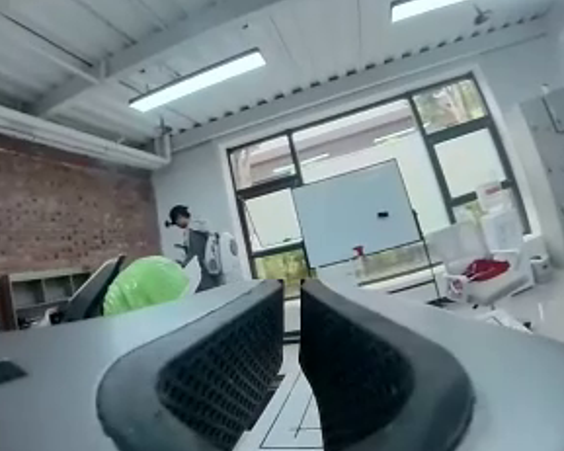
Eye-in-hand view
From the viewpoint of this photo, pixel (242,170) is 13.1 feet away.
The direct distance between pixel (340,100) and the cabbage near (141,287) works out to 11.7 feet.
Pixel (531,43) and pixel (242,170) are 14.1 feet apart.
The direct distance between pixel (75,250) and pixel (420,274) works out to 11.8 feet.
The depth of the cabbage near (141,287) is 0.8 feet.
